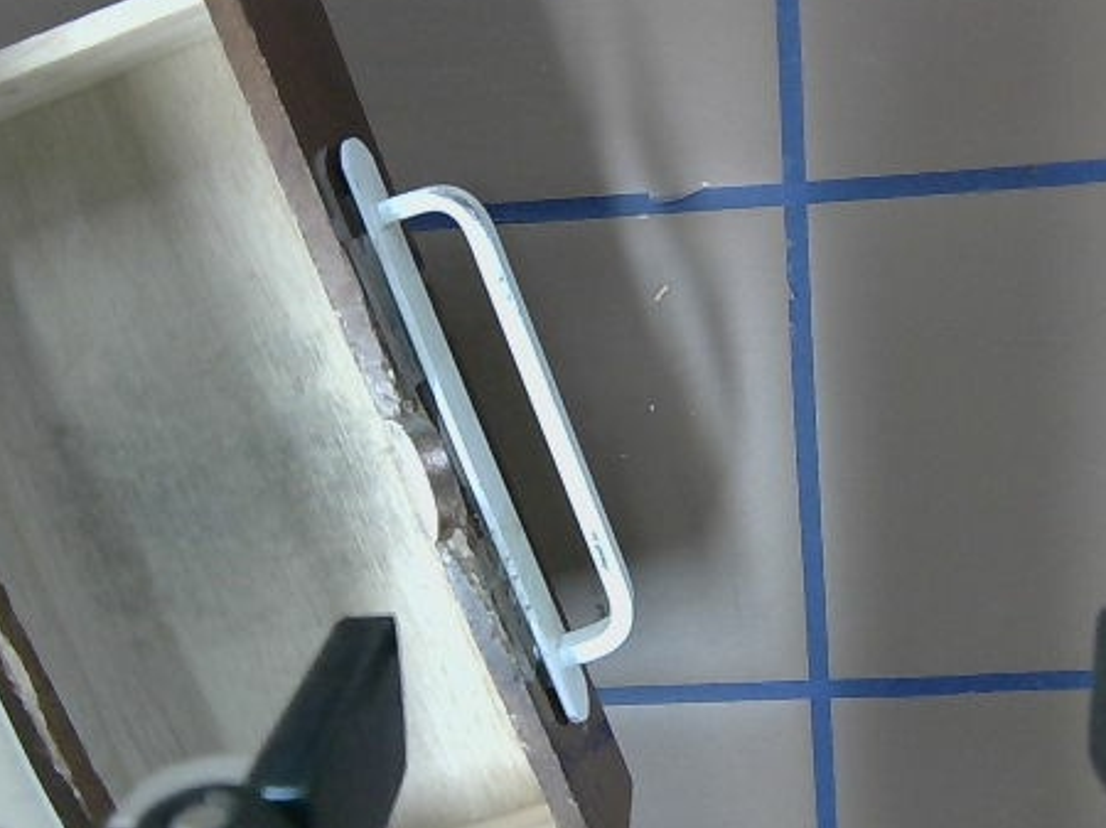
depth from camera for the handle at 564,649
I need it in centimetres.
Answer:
Somewhere near 38.1 cm.
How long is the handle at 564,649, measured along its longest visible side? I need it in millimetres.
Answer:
It measures roughly 163 mm.
